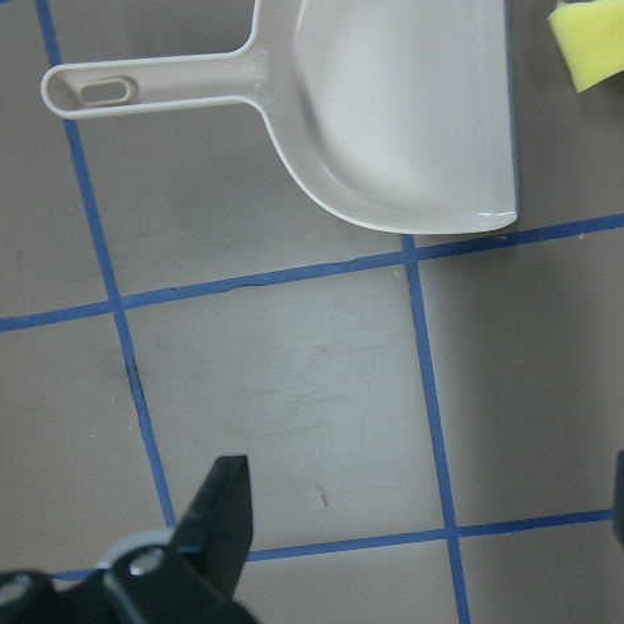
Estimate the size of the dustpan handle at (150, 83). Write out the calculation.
Actual size ≈ 14.9 cm
Endpoints: (42, 94), (266, 73)
Size in pixels = √((266 − 42)² + (94 − 73)²) = 225 px
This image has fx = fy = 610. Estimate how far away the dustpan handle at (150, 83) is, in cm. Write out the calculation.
Distance = focal length × actual size / size in pixels = 610 × 14.9 / 225 = 40.4 cm
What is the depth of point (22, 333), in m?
0.486
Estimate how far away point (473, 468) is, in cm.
50.7
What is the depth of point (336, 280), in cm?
47.9
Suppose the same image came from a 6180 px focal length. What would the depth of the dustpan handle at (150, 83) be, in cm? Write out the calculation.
Distance = focal length × actual size / size in pixels = 6180 × 14.9 / 225 = 409.3 cm
